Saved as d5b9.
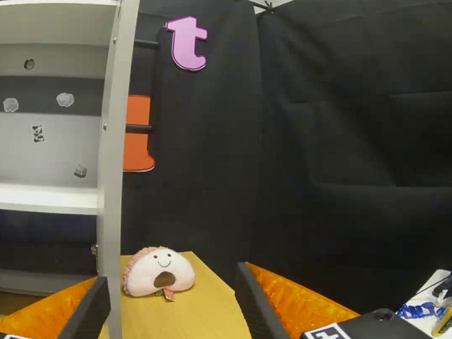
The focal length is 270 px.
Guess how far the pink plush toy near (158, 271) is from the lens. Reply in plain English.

It's about 622 mm away.

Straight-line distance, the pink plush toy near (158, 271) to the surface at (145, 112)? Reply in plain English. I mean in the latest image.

About 578 mm, straight-line.

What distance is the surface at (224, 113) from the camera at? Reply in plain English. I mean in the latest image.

Around 1028 mm.

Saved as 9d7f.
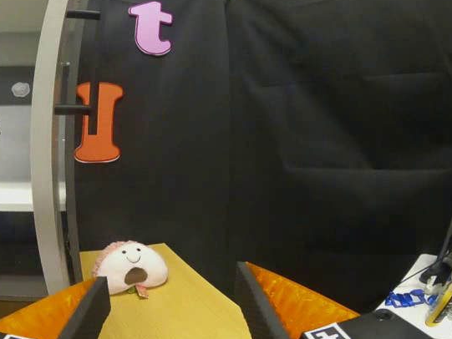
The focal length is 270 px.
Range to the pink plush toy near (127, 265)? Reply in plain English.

It's roughly 571 mm from the lens.

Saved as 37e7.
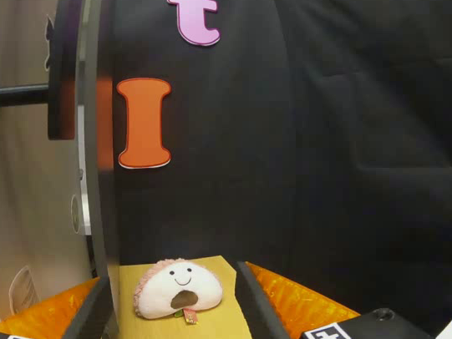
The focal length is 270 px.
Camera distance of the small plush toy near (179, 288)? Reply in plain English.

The small plush toy near (179, 288) sits about 501 mm away.

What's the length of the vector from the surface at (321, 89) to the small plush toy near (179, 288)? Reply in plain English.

Looks like 816 mm.

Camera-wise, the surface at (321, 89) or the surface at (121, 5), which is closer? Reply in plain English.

The surface at (121, 5) is the nearer one.

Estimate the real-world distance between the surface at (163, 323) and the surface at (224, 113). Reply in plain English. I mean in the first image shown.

Estimated: 839 mm.

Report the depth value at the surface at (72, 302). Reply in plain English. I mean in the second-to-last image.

It's roughly 99 mm from the lens.

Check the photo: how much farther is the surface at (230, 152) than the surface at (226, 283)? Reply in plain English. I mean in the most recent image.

It's 139 mm deeper.

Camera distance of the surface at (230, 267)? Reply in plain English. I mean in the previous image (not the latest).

It's about 1133 mm away.

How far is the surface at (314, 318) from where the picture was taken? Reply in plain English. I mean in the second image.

89 mm.

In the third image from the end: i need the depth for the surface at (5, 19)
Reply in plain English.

I'd say 343 mm.

